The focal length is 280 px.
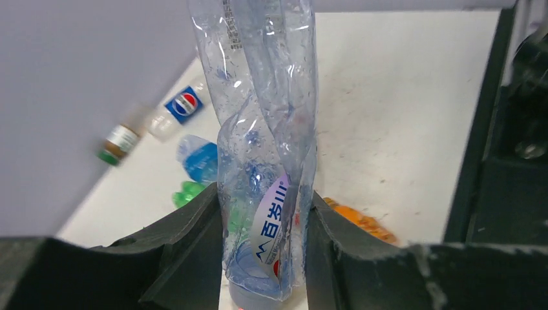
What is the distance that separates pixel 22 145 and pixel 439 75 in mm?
807

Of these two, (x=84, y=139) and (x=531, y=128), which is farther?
(x=84, y=139)

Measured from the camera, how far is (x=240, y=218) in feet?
0.390

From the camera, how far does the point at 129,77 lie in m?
0.680

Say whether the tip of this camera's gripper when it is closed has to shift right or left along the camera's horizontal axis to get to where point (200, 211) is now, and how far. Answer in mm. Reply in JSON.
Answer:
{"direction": "left", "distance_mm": 21}

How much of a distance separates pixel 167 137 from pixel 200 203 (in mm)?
603

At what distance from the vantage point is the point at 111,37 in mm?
619

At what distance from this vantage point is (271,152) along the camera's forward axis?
11.4 centimetres

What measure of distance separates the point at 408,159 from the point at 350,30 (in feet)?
1.217

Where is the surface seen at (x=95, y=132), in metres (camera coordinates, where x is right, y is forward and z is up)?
(-0.412, 0.645, 0.060)

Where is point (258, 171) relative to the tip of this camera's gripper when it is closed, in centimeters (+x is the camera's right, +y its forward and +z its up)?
(0.0, -3.4, 1.2)

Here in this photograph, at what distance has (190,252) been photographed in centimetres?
8.4

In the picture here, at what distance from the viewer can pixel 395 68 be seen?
557 mm

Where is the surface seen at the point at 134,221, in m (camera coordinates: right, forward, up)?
(-0.282, 0.569, -0.128)

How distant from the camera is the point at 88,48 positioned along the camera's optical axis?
0.586 metres

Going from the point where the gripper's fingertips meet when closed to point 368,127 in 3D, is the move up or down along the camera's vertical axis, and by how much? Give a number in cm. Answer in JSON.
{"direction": "up", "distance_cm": 7.3}

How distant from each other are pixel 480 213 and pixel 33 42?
79.1 cm

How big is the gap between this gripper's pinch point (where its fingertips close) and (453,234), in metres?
0.349

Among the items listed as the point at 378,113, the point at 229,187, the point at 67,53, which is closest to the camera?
the point at 229,187

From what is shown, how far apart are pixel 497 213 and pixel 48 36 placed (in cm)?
80.3

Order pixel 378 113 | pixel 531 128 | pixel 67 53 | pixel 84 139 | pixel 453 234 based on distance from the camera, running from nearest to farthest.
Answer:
pixel 453 234
pixel 531 128
pixel 378 113
pixel 67 53
pixel 84 139

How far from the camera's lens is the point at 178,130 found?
26.38 inches

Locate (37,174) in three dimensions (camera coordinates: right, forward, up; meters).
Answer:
(-0.485, 0.569, -0.033)

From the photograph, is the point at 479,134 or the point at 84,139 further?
the point at 84,139

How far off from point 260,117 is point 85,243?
2.096ft

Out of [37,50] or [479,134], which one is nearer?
[479,134]

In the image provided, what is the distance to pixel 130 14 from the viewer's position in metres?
0.642
